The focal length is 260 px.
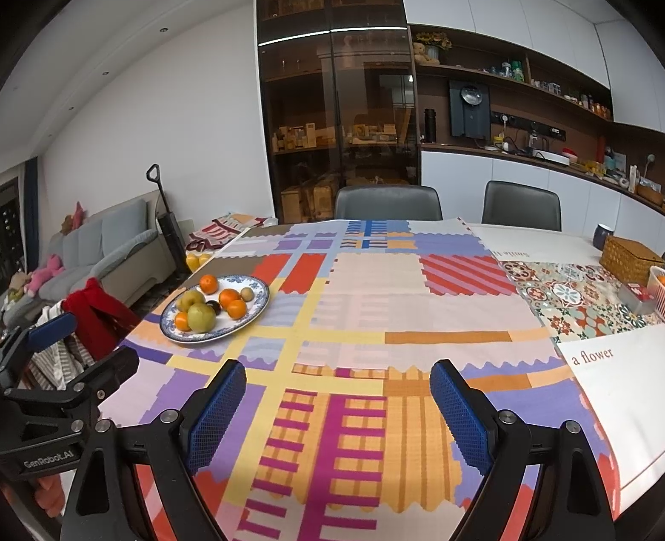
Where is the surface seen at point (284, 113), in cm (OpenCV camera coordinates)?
(-29.9, -97.8, 141.1)

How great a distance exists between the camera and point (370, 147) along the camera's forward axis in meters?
1.410

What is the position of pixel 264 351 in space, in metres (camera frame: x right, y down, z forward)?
(-0.097, 0.113, 0.350)

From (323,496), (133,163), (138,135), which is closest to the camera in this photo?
(323,496)

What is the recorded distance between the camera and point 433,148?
1.139m

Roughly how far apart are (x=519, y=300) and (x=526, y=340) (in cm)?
11.0

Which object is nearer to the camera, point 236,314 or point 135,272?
point 236,314

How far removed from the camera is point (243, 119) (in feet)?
5.138

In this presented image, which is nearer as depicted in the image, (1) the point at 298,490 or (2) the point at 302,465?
(1) the point at 298,490

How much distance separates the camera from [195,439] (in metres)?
0.061

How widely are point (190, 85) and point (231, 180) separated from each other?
3.047 ft

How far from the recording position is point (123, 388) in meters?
0.276

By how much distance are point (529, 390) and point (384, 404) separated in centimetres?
18.8

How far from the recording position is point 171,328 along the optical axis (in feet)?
1.264

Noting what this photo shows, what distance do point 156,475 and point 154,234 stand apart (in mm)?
2329

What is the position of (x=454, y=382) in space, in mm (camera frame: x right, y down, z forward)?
(47, 42, 86)

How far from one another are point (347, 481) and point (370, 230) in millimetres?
662

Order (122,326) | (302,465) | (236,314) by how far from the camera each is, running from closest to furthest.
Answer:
(302,465) → (236,314) → (122,326)

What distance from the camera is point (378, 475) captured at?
18.4cm

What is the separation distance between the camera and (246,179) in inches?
69.82

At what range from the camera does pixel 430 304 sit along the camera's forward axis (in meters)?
0.412

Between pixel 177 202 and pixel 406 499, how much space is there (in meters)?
2.385
